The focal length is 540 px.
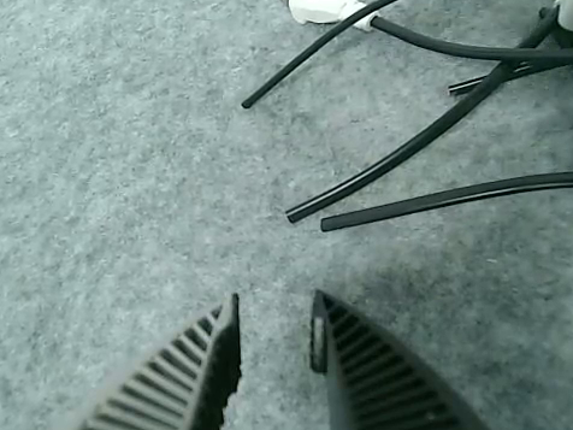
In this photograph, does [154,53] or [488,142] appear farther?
[154,53]

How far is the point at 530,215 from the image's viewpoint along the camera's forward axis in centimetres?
15.7

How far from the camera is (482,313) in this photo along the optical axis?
5.95 inches

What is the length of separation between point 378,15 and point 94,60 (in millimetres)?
127

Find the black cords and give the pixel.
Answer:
(444, 125)

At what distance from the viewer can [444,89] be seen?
18.2 centimetres

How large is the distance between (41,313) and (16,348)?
15 mm

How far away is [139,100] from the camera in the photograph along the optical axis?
0.23 meters

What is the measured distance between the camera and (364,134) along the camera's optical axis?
0.18m

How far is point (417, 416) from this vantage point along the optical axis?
0.295ft

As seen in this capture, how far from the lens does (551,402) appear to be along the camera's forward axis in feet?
0.45

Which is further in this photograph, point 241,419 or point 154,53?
point 154,53

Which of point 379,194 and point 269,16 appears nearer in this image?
point 379,194

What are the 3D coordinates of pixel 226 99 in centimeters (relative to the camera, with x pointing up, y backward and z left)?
(4.5, -21.1, 2.3)

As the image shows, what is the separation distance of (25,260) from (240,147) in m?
0.09

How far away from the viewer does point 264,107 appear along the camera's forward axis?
20.4 cm

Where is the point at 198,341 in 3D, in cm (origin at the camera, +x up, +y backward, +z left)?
(-2.6, -11.2, 1.8)

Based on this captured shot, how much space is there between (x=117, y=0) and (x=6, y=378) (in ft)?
0.56
